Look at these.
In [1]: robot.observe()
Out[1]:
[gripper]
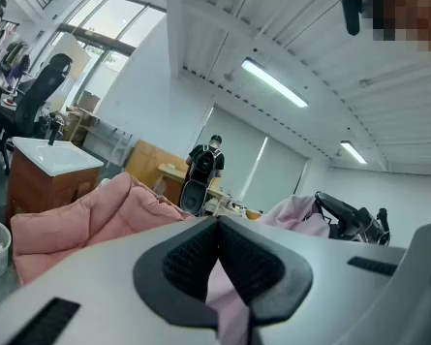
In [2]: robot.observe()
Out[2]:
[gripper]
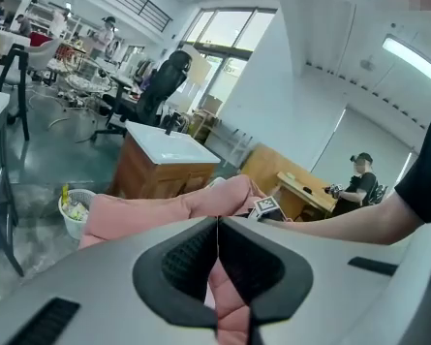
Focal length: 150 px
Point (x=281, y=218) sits 0.43 metres from the camera.
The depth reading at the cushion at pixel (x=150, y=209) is 0.62 metres.
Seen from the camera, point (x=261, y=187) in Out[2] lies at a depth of 3.11 metres.
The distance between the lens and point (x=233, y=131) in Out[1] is 3.84 metres.
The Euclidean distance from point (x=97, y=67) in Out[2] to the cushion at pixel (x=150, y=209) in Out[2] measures 1.81 metres.
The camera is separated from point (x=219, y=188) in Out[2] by 0.73 metres.
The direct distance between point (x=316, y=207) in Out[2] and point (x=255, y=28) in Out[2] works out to 5.05 metres.
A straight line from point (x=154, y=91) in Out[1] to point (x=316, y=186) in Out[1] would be 6.04 metres long.
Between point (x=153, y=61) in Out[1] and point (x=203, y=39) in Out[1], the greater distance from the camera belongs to point (x=153, y=61) in Out[1].
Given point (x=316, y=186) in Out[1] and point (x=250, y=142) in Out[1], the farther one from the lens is point (x=316, y=186) in Out[1].
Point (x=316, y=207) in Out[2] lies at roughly 2.04 metres from the camera.
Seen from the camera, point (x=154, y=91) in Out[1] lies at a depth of 3.01 metres.
